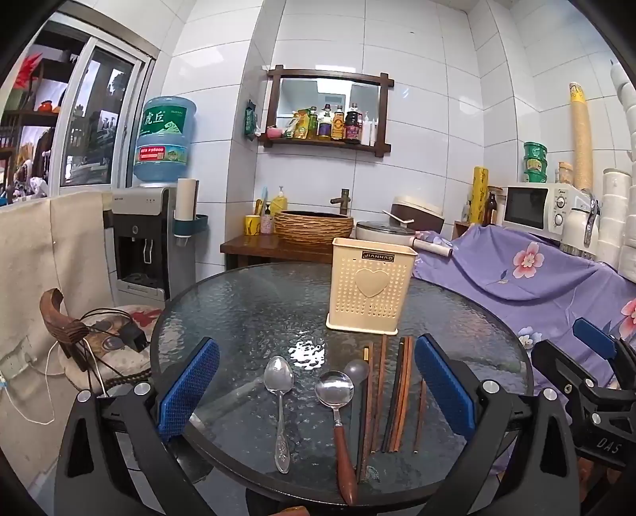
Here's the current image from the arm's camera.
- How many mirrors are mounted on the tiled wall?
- There is one mirror on the tiled wall.
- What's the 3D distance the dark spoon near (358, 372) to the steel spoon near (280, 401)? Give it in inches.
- 4.4 in
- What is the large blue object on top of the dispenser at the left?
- It is a large water bottle.
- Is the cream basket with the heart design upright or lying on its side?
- Upright
